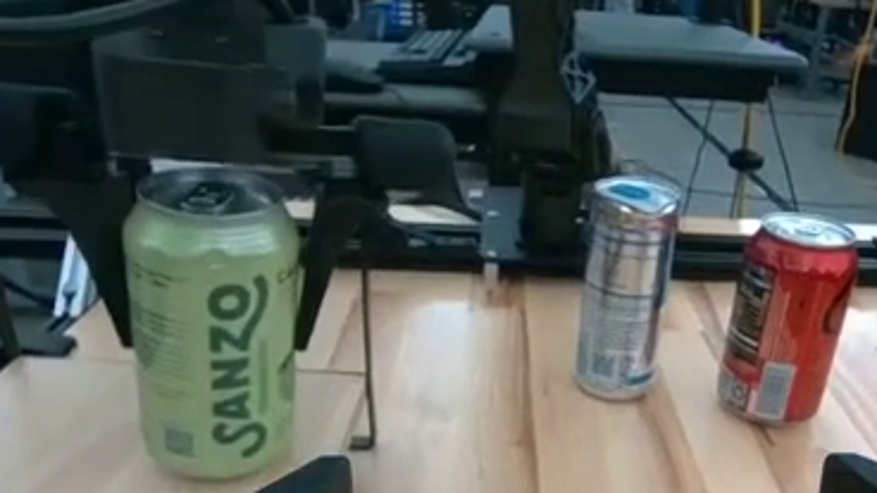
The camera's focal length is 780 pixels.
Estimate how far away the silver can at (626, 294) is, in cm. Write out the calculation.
True size ≈ 14.1 cm
Edge pixels: (618, 399), (637, 176)
Size in the image = √((637 - 618)² + (399 - 176)²) = 224 px
Depth = focal length · true size / size in the image = 780 · 14.1 / 224 = 49.1 cm
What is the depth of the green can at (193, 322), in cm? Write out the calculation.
True size ≈ 6.1 cm
Edge pixels: (132, 322), (294, 322)
Size in the image = 294 - 132 = 162 px
Depth = focal length · true size / size in the image = 780 · 6.1 / 162 = 29.4 cm
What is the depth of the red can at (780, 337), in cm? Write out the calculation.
True size ≈ 12.8 cm
Edge pixels: (760, 422), (811, 216)
Size in the image = √((811 - 760)² + (422 - 216)²) = 212 px
Depth = focal length · true size / size in the image = 780 · 12.8 / 212 = 47.1 cm
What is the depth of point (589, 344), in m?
0.50
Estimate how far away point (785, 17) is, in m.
5.00
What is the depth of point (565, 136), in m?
0.61
